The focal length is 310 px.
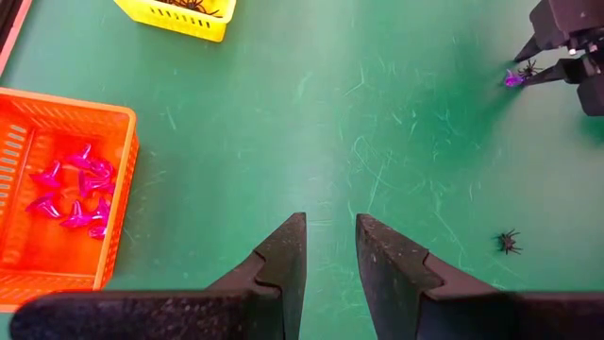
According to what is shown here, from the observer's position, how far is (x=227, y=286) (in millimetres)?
58

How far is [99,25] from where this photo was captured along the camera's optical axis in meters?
0.300

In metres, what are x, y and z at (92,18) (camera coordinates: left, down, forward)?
(0.211, -0.154, 0.300)

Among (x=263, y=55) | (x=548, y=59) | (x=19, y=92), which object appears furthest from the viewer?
(x=548, y=59)

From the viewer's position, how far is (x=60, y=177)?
10.49 inches

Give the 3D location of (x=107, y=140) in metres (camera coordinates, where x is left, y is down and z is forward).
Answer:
(0.181, -0.030, 0.278)

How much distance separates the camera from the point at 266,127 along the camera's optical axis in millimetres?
319

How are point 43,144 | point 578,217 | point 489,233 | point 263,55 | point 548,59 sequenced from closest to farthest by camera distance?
point 43,144 → point 263,55 → point 489,233 → point 578,217 → point 548,59

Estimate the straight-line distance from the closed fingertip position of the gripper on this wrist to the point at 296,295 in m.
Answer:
0.038

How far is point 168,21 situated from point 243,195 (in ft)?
0.606

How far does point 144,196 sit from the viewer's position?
11.15 inches

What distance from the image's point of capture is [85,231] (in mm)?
264

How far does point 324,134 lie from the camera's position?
1.086 ft

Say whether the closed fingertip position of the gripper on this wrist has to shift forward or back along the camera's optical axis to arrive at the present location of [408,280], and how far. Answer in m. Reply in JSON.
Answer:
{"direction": "back", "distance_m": 0.045}

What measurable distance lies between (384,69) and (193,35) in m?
0.215

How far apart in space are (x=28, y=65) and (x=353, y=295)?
0.379 m

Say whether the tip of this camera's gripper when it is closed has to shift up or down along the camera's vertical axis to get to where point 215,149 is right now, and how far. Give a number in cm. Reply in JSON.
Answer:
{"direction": "up", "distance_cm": 4.3}

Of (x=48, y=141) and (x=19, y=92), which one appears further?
(x=48, y=141)

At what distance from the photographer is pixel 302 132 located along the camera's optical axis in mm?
326

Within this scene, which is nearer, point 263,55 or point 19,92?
point 19,92

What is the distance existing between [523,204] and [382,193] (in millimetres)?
187

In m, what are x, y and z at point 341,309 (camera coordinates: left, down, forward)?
(-0.036, 0.135, 0.304)

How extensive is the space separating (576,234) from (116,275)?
52.1cm

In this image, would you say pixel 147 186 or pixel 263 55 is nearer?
pixel 147 186

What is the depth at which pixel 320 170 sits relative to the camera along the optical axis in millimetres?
323

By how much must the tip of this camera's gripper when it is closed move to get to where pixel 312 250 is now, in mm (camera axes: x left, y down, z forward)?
(2, 59, 198)

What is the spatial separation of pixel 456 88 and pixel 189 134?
1.050 ft
